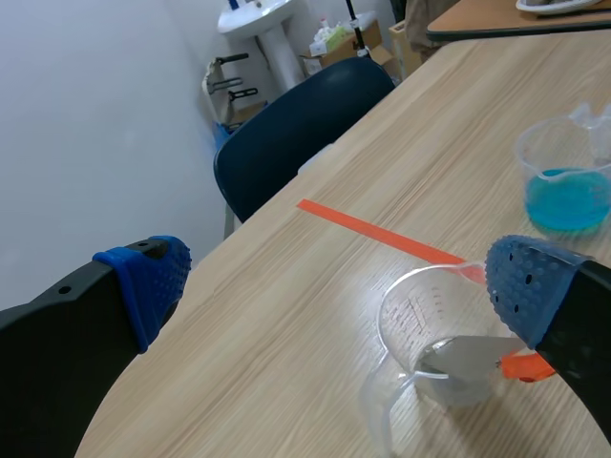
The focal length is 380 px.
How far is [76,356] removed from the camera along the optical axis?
0.074 m

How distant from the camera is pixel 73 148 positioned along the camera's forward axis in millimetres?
1022

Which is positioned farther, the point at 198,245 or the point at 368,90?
the point at 198,245

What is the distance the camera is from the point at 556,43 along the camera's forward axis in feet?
2.090

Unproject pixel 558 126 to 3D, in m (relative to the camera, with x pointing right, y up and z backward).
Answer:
(0.253, 0.112, -0.375)

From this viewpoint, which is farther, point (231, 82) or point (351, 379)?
point (231, 82)

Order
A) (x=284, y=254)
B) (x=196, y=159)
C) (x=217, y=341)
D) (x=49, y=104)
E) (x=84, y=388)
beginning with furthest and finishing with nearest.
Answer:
(x=196, y=159)
(x=49, y=104)
(x=284, y=254)
(x=217, y=341)
(x=84, y=388)

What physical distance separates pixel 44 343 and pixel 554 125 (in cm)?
44.6

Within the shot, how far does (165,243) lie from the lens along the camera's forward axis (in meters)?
0.103

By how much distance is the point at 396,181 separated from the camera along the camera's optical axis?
538 millimetres

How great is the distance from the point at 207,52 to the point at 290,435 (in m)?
2.658

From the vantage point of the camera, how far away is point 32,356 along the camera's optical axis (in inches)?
2.55

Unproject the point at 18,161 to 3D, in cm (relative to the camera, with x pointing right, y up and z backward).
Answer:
(-64.9, 16.8, -83.1)

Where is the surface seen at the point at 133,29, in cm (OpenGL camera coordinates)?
(-80.8, 96.0, -171.4)

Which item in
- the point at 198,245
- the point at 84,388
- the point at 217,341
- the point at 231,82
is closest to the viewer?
the point at 84,388

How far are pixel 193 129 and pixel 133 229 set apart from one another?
973 mm

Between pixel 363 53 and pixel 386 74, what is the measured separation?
1.339 metres

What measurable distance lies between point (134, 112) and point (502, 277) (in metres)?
1.582

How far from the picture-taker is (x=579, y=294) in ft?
0.254

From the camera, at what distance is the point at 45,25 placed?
112.8 centimetres

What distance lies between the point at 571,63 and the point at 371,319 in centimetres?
53.1

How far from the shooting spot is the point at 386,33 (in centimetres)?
232.3

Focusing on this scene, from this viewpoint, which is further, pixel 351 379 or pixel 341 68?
pixel 341 68
